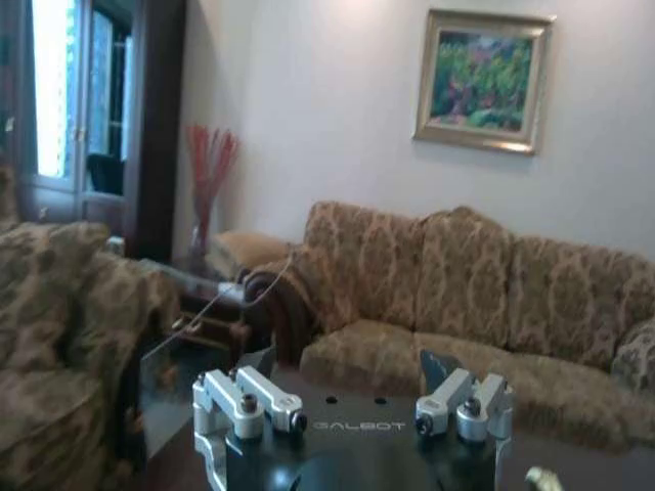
Input: In this picture, how far from the camera is the surface at [96, 403]? Write numbers in words.
Output: ninety-six centimetres
Input: Find the depth of the surface at [625, 143]. Write numbers in words.
Output: two hundred seven centimetres
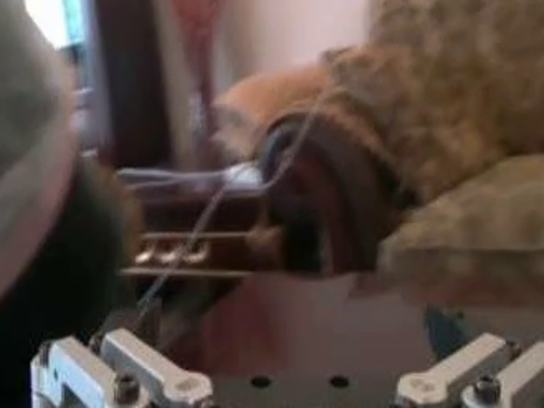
Input: In this picture, how far from the camera is the surface at [354, 324]? Write numbers in words.
Output: sixty-nine centimetres
Input: Find the depth of the surface at [349, 101]. Write numbers in words.
Output: one hundred thirty-eight centimetres
